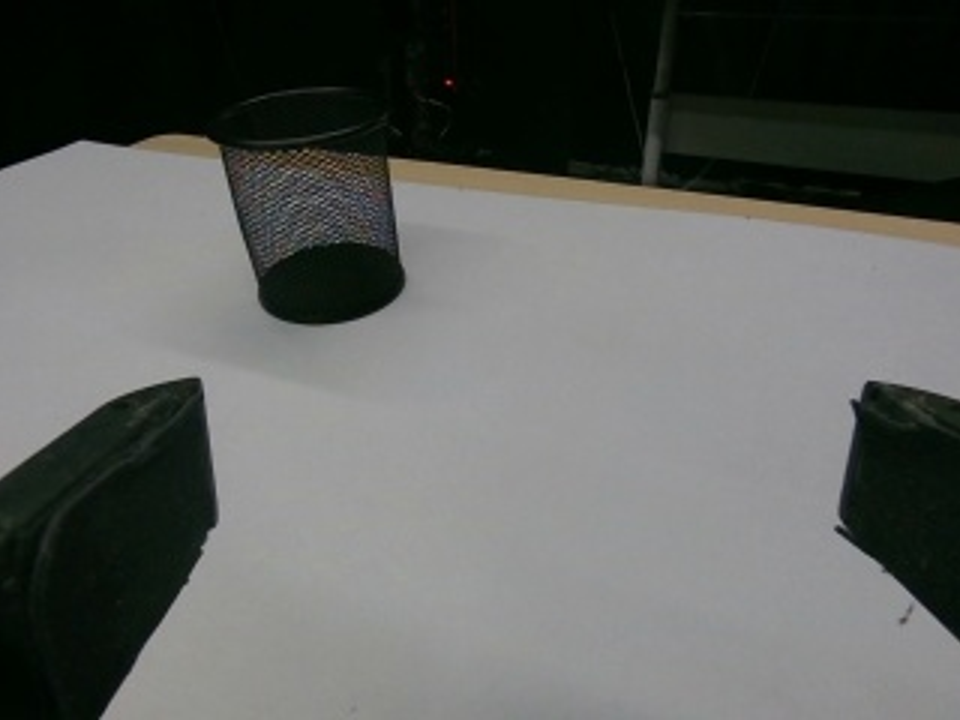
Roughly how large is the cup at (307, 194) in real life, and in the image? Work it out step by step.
True span ≈ 12.3 cm
Opposite edges: (296, 92), (321, 322)
Apparent span = √((321 − 296)² + (322 − 92)²) = 231 px
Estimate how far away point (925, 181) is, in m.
1.475
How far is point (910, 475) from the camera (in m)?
0.078
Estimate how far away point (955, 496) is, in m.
0.072
